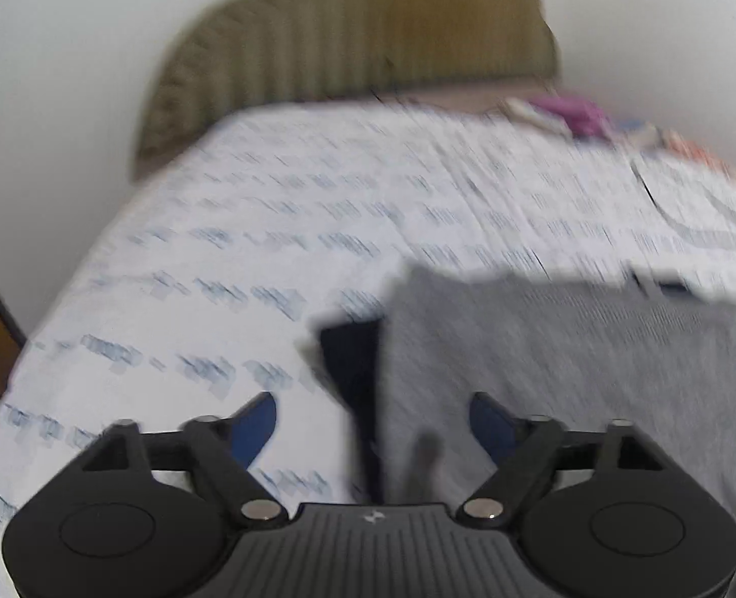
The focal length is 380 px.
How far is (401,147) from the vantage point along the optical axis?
19.46 inches

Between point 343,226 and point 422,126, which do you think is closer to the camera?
point 343,226

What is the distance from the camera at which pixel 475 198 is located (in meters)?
0.40

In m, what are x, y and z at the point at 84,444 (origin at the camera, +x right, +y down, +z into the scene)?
(-0.165, 0.083, 0.163)

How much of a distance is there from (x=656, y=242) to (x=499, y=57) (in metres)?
1.30

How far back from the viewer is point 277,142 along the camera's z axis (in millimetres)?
493

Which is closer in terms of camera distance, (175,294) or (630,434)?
(630,434)

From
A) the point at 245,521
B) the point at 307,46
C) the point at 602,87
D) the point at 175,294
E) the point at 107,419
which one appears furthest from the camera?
the point at 602,87

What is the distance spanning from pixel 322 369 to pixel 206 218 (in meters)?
0.20

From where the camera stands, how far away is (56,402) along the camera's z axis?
179mm

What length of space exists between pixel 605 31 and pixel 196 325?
2.34 m

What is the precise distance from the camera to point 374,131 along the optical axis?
0.53m

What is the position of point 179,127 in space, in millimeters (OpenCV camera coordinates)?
(-383, -348, 648)

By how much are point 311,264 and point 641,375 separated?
0.25 meters

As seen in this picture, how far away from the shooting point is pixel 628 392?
0.19m

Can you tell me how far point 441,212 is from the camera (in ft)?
1.21

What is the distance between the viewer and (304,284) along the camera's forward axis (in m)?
0.28

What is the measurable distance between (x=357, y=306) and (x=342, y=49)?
83.6 cm

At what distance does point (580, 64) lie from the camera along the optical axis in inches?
63.33

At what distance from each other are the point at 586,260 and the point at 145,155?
779 millimetres

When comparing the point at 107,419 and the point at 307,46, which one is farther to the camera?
the point at 307,46

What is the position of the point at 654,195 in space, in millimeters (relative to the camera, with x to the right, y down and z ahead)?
(464, -171, 471)

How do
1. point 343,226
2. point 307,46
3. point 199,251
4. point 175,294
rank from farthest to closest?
point 307,46 → point 343,226 → point 199,251 → point 175,294
